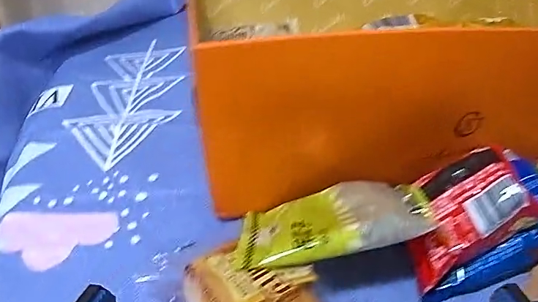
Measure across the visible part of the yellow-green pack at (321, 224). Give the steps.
Actual size ≈ 10.1 cm
Edge pixels: (236, 245), (426, 199)
Size in pixels = √((426 − 236)² + (245 − 199)²) = 195 px
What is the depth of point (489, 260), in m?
0.222
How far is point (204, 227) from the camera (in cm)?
26.9
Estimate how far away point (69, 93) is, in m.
0.392
